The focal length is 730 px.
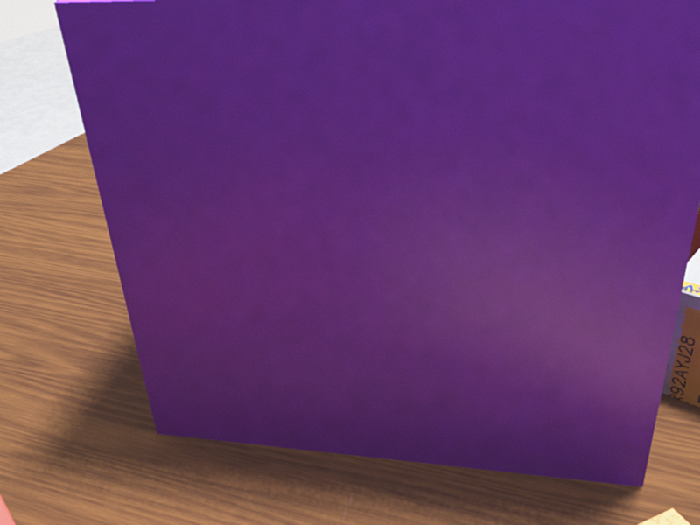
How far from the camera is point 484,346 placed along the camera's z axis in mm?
354

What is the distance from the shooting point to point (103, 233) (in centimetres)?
67.4

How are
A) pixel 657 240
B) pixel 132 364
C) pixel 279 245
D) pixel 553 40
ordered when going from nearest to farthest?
1. pixel 553 40
2. pixel 657 240
3. pixel 279 245
4. pixel 132 364

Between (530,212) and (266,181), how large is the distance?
11.9 cm

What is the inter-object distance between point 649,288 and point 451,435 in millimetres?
130

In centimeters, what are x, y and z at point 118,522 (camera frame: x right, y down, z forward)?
(-11.9, 13.4, 37.4)

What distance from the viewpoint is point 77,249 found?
0.647 metres

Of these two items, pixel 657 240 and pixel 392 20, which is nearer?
pixel 392 20

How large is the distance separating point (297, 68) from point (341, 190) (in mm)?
57

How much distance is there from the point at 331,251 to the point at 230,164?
6.2 centimetres

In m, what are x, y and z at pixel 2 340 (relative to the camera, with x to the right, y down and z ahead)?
(-0.252, 0.057, 0.526)

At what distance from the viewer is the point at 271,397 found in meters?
0.398

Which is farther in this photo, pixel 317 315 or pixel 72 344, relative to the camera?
pixel 72 344

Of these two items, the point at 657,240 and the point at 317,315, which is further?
the point at 317,315

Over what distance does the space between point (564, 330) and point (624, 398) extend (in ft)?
0.159

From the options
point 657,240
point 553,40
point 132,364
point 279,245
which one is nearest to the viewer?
point 553,40

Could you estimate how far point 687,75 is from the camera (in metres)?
0.275

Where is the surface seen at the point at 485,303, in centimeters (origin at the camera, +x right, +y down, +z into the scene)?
(6.4, 1.9, 34.2)

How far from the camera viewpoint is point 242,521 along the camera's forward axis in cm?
37.0

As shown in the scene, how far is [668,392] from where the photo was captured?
0.435 meters

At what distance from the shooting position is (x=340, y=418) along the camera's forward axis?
39.6cm

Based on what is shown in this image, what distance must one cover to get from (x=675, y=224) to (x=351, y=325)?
0.156 metres

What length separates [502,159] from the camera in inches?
12.04
